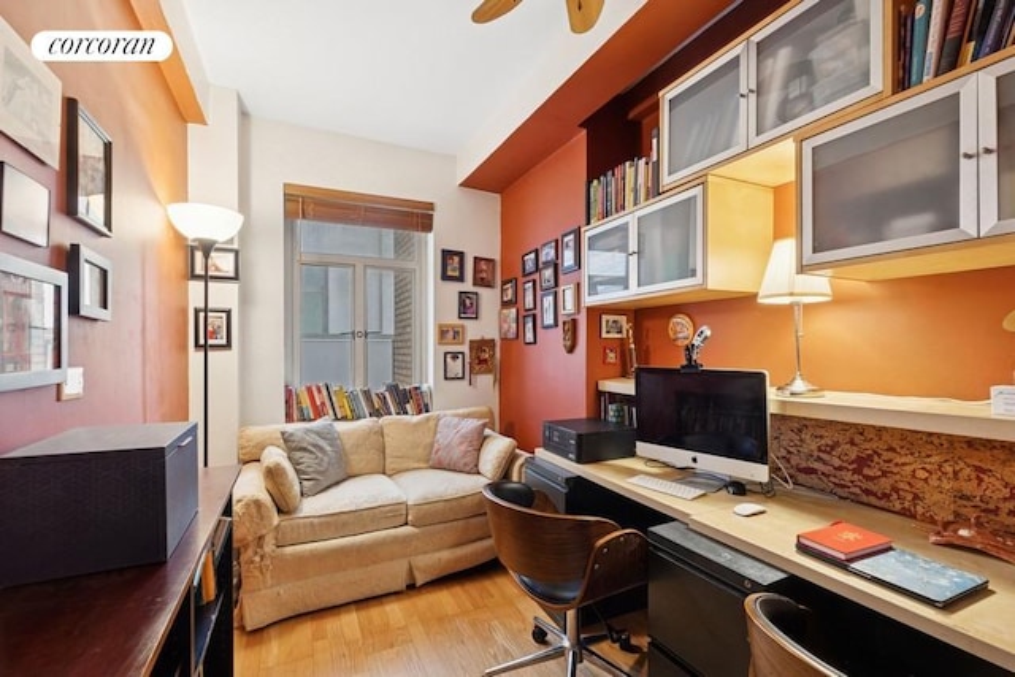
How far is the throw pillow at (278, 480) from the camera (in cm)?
228.5
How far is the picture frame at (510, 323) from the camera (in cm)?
358.1
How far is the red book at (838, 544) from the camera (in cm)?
118.3
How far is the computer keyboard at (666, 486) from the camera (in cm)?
172.9
